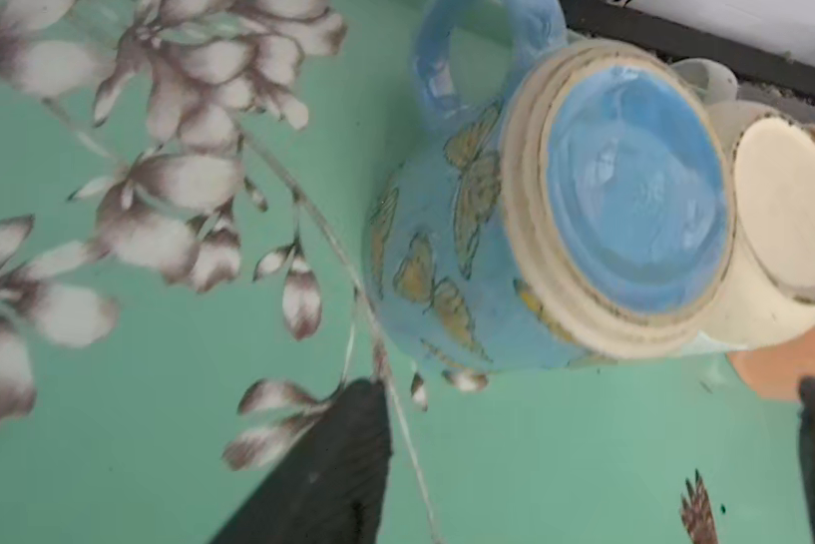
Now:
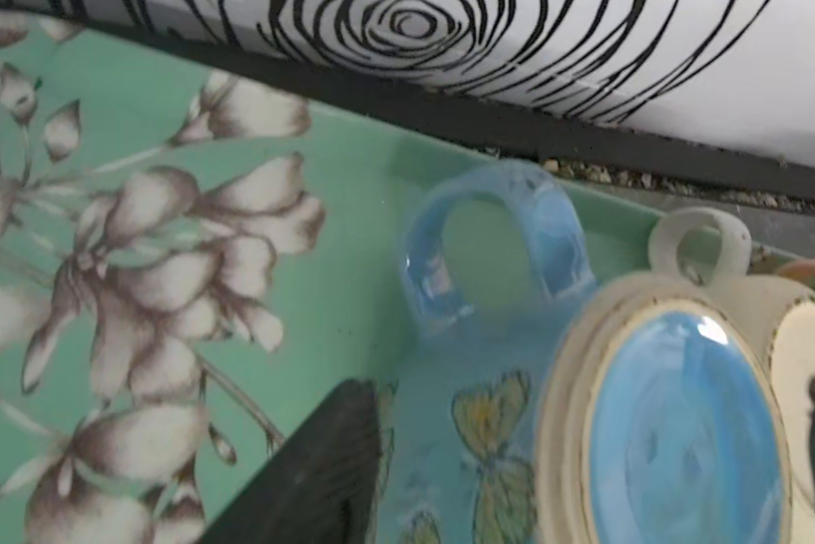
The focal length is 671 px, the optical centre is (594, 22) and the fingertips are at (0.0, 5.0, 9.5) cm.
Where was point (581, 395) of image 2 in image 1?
[543, 106]
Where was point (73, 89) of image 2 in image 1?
out of view
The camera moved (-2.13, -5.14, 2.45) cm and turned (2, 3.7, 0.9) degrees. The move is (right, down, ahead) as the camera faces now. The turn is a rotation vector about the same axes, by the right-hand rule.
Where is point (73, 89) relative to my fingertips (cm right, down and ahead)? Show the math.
Match in image 1: out of view, so can't triangulate
Estimated depth ≈ 20.8 cm
Right of the camera ≈ -16.2 cm
Down from the camera ≈ 1.9 cm
From the fingertips = (right, down, depth) − fingertips = (-16.2, 1.9, 20.8) − (0.0, 5.0, 9.5) = (-16.2, -3.1, 11.3) cm
Between the fingers? no
